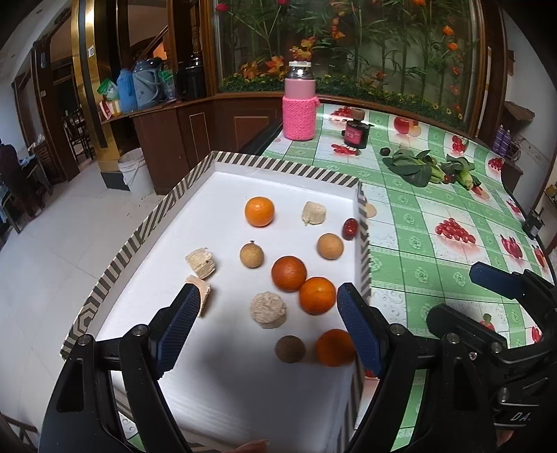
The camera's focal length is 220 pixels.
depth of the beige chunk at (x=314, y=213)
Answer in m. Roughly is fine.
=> 0.24 m.
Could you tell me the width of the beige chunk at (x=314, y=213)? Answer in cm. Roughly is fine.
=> 3 cm.
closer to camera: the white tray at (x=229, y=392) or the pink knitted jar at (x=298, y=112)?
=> The white tray.
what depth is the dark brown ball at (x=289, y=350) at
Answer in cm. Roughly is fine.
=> 14 cm.
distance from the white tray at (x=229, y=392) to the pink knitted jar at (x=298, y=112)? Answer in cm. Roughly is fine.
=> 48 cm.
